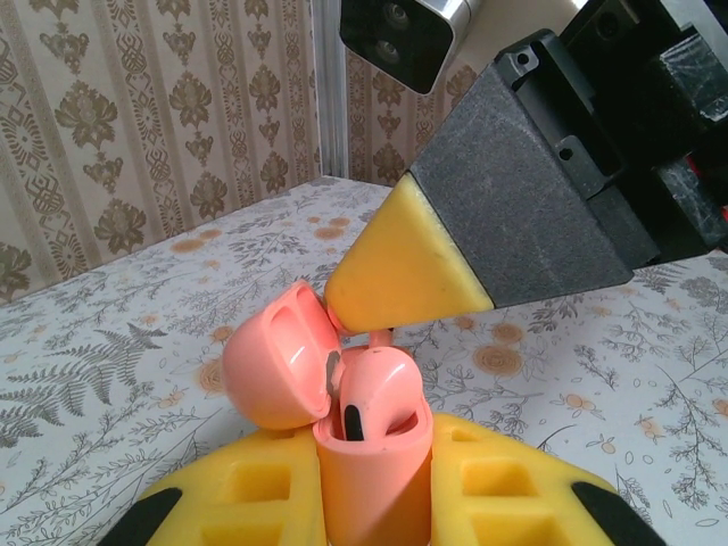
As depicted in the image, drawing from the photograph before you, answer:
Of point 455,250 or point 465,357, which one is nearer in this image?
point 455,250

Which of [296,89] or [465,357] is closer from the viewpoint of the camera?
[465,357]

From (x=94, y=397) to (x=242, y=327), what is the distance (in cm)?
32.7

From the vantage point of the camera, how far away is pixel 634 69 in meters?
0.101

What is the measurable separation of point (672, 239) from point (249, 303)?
15.44 inches

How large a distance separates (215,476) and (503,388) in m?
0.303

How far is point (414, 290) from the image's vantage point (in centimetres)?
10.1

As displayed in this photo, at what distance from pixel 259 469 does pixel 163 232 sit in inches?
24.44

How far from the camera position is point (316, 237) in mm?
585

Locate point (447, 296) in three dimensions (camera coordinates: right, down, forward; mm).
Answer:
(17, 5, 97)

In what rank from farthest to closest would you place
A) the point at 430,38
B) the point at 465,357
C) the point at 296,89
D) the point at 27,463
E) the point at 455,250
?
1. the point at 296,89
2. the point at 465,357
3. the point at 27,463
4. the point at 430,38
5. the point at 455,250

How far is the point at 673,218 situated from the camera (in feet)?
0.332

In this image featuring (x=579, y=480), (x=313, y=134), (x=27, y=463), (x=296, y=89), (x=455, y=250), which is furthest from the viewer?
(x=313, y=134)

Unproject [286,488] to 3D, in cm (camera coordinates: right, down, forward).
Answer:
(-1.3, 3.4, 6.9)

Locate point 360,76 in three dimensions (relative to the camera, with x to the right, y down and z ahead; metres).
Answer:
(-0.014, -0.351, 0.787)

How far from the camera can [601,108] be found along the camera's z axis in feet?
0.341

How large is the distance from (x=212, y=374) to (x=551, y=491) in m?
0.332

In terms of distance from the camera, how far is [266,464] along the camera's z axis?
6.9 centimetres

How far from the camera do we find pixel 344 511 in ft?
0.236

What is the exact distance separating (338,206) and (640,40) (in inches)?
23.65

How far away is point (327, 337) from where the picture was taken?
10.5 centimetres

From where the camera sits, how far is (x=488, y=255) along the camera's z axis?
9.5 cm
